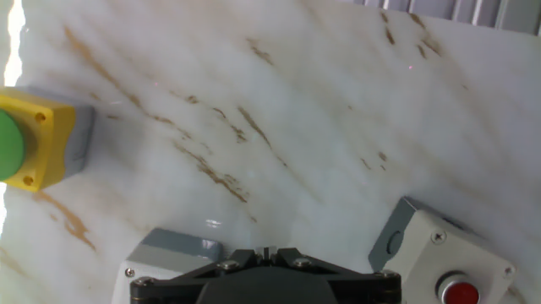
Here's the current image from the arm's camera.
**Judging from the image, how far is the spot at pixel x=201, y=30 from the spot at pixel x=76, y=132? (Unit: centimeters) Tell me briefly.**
Looks like 14.1 centimetres.

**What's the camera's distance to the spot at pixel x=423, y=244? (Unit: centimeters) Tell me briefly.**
Roughly 28.7 centimetres.

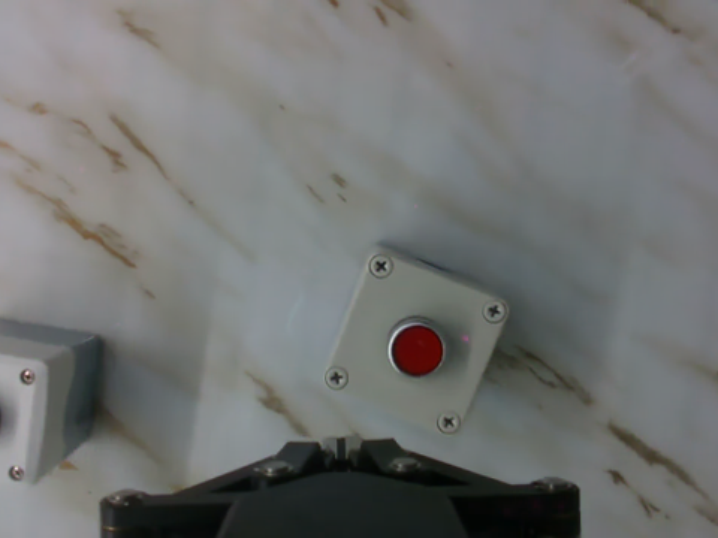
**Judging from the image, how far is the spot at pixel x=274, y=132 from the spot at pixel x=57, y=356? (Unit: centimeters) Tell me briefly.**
Looks like 17.6 centimetres.

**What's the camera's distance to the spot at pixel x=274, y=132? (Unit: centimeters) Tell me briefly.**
Roughly 40.6 centimetres.

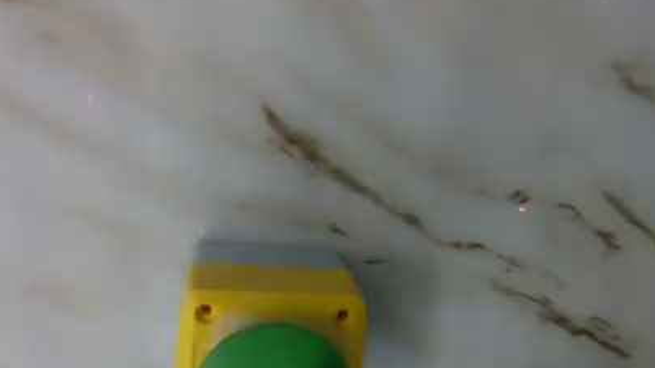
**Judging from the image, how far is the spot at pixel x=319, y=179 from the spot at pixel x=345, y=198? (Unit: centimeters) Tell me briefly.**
Looks like 1.6 centimetres.

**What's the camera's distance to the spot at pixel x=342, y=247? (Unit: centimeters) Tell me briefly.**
Roughly 34.9 centimetres.

